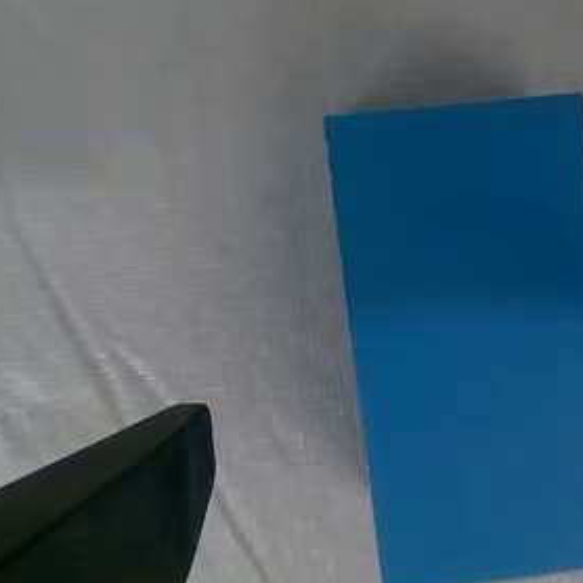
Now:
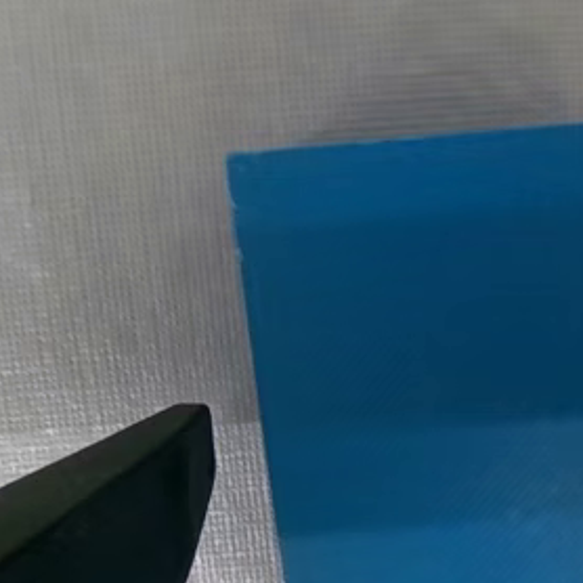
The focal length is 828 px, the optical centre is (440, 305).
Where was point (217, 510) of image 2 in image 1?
[287, 373]
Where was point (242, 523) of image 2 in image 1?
[305, 382]
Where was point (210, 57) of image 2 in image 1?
[285, 53]
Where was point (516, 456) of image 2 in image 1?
[498, 302]
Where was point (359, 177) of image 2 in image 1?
[403, 131]
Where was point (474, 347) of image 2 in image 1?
[472, 234]
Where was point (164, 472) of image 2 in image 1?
on the gripper
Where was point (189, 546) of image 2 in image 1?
on the gripper
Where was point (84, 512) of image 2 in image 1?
on the gripper
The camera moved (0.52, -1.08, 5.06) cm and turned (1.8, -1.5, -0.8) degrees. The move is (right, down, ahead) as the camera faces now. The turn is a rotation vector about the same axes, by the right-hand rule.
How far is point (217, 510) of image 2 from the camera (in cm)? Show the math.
In image 1: (287, 373)
Lens distortion: small
Corrected for the turn = (287, 373) rotated by (-1.8, 1.5, 0.8) degrees = (308, 397)
Disparity in y = 397 - 510 = -113 px
Pixels from centre = 397 - 305 = 92 px
Depth = (focal length * move down - pixels from centre * move ahead) / disparity = (828 * (-1.08) - 92 * 5.06) / (-113) = (-894.24 - 465.52) / (-113) = -1359.76 / (-113) = 12.0 cm
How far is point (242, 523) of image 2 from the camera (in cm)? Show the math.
In image 1: (305, 382)
Lens distortion: small
Corrected for the turn = (305, 382) rotated by (-1.8, 1.5, 0.8) degrees = (326, 406)
Disparity in y = 406 - 523 = -117 px
Pixels from centre = 406 - 305 = 101 px
Depth = (focal length * move down - pixels from centre * move ahead) / disparity = (828 * (-1.08) - 101 * 5.06) / (-117) = (-894.24 - 511.06) / (-117) = -1405.3 / (-117) = 12.0 cm
